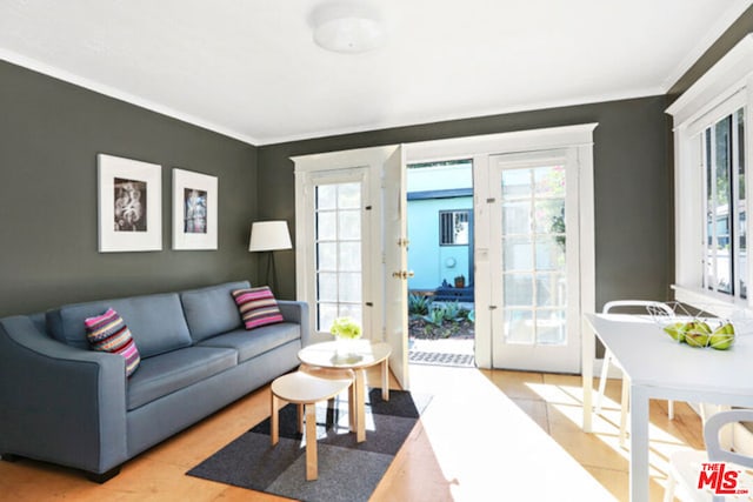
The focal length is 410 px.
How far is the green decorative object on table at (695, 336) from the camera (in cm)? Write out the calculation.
Endpoints: (664, 331), (735, 336)
Actual size ~ 29.3 cm
Size in pixels = sqrt((735 - 664)**2 + (336 - 331)**2) = 71 px
Depth = focal length * actual size / size in pixels = 410 * 29.3 / 71 = 169.2 cm
